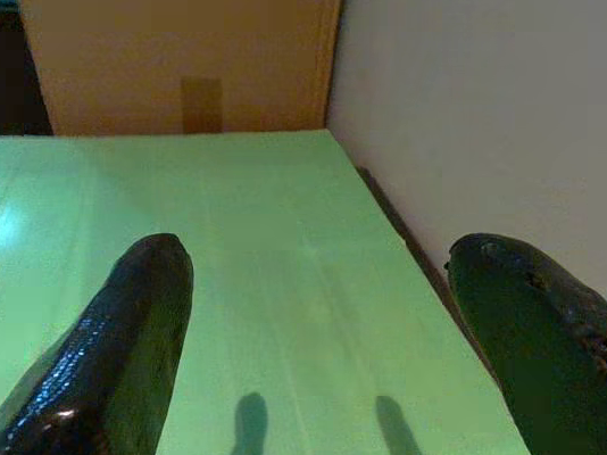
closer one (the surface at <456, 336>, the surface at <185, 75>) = the surface at <456, 336>
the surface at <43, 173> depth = 16.1 in
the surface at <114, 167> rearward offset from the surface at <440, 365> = 5.4 in
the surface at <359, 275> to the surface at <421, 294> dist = 1.9 in
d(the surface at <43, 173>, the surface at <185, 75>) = 7.1 in
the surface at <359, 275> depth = 13.8 in
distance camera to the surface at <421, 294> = 13.5 in
